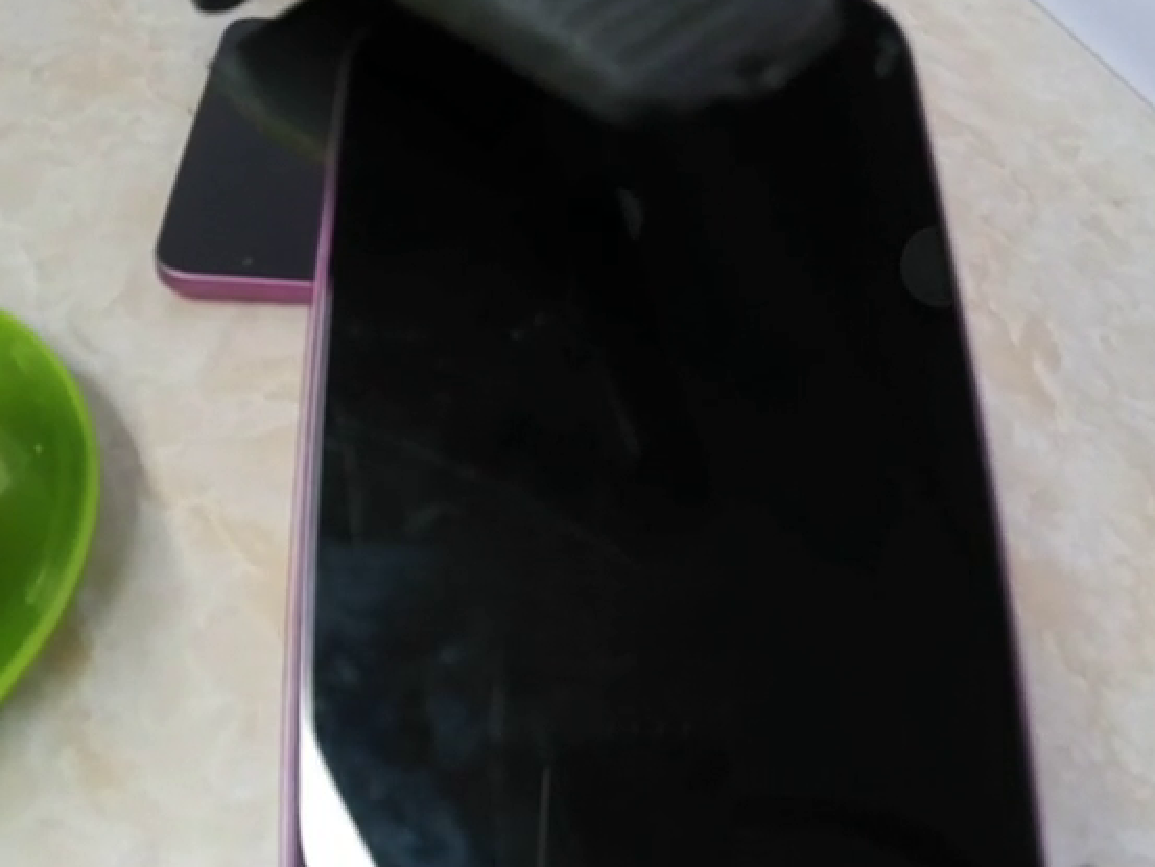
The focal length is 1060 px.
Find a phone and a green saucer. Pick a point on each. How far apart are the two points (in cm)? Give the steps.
Phone: at (652, 627), depth ≈ 9.8 cm
Green saucer: at (49, 446), depth ≈ 23.8 cm
Difference across the image ≈ 14.8 cm
Depth difference = 23.8 − 9.8 = 14.0 cm
Straight-line distance = √(difference across the image² + depth difference²) = √(14.8² + 14.0²) = 20.4 cm
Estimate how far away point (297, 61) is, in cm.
14.0
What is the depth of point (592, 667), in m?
0.096
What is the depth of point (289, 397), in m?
0.279
